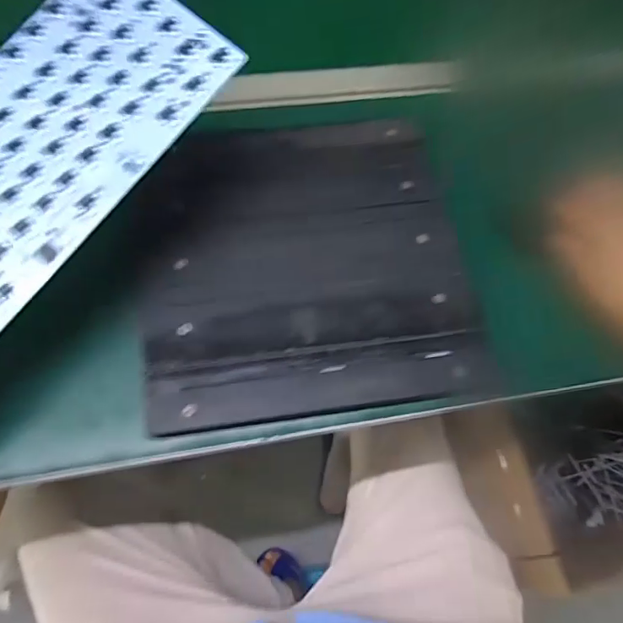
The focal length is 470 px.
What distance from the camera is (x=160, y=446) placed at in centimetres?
32.1

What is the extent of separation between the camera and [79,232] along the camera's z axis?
275mm

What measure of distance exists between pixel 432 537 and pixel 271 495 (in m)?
0.54

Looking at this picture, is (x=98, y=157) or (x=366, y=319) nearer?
(x=98, y=157)

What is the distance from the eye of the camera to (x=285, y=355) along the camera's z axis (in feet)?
1.08

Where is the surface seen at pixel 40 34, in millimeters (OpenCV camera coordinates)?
(-167, -171, 291)

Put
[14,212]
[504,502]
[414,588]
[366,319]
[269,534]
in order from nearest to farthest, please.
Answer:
1. [14,212]
2. [366,319]
3. [414,588]
4. [504,502]
5. [269,534]

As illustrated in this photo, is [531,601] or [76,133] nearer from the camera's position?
[76,133]

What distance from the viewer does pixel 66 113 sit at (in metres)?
0.28

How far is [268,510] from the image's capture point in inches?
38.06

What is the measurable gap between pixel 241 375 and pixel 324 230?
138 millimetres

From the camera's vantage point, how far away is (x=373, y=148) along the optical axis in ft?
1.32

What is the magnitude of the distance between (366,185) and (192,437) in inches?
9.51

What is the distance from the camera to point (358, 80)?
40.9cm

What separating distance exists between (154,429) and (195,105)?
0.672 feet

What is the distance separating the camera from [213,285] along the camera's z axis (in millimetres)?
354

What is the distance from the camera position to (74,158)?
11.09 inches

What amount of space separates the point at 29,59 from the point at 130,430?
243mm

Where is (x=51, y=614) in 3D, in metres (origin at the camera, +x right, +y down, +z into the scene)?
(-0.271, 0.317, 0.493)

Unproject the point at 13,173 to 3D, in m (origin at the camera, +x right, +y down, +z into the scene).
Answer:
(-0.176, -0.082, 0.280)

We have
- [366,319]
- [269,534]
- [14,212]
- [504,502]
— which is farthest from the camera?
[269,534]

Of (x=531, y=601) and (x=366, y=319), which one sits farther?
(x=531, y=601)

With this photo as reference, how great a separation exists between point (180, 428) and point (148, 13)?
0.854 feet
